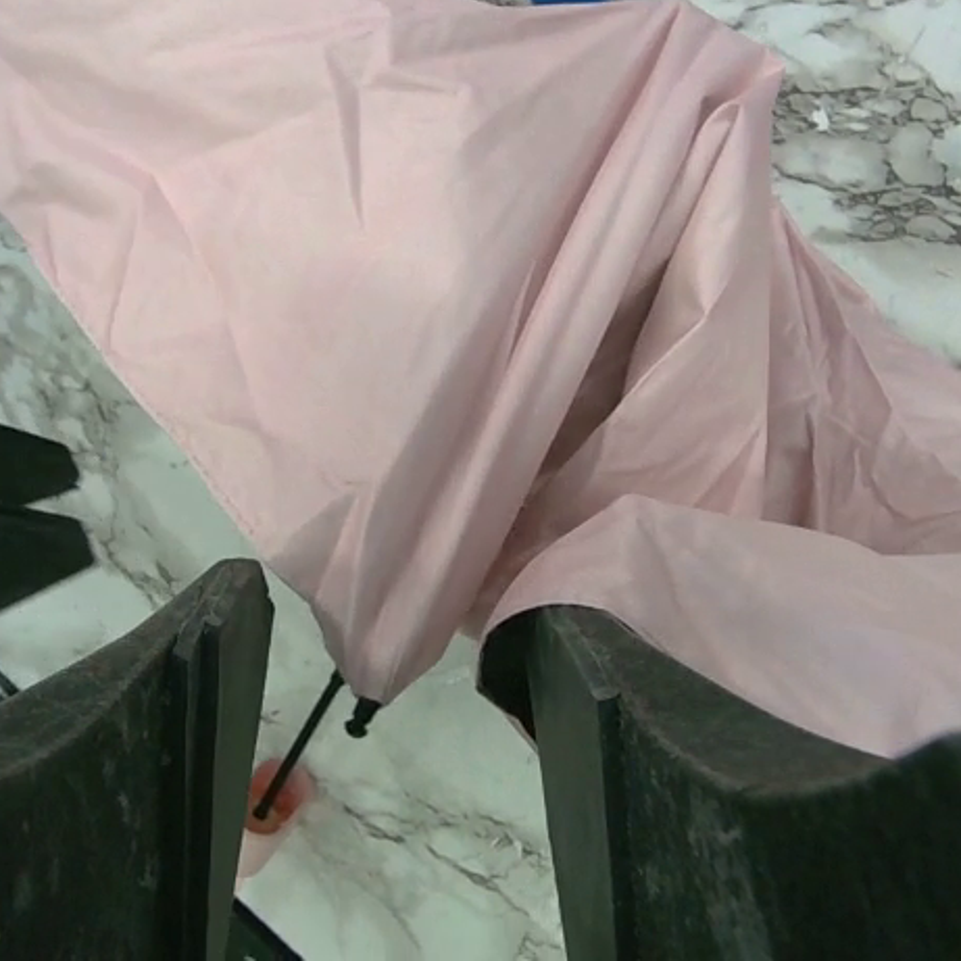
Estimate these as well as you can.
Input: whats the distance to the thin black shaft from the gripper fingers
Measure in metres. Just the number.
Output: 0.276
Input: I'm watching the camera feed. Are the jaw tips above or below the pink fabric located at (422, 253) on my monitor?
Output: below
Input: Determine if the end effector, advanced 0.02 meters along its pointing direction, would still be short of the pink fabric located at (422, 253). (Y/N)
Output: Y
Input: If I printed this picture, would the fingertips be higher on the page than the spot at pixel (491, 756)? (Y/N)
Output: Y
